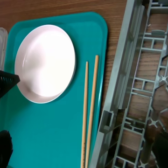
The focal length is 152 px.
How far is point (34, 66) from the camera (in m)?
0.384
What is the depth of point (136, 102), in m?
0.270
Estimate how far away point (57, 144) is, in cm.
34.2
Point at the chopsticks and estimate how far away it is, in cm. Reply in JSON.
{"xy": [91, 106], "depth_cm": 30.3}
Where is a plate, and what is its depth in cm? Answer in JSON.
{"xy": [46, 63], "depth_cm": 36.7}
